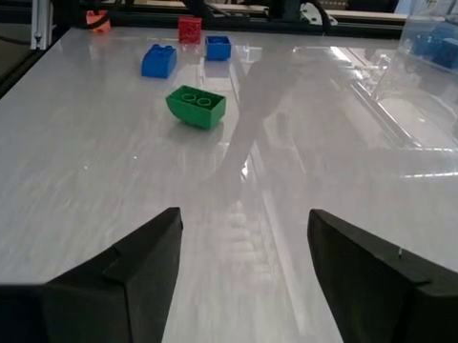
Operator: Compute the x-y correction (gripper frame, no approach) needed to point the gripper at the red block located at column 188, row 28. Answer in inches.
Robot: left: 1.9 / up: 3.6
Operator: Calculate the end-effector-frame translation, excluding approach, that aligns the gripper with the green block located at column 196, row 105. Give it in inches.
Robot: left: 1.1 / up: 0.5
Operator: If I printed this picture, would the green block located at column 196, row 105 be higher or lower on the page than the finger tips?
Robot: higher
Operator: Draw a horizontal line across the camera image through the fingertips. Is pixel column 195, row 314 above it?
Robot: no
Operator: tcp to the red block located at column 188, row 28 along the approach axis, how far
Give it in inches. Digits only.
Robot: 15.7
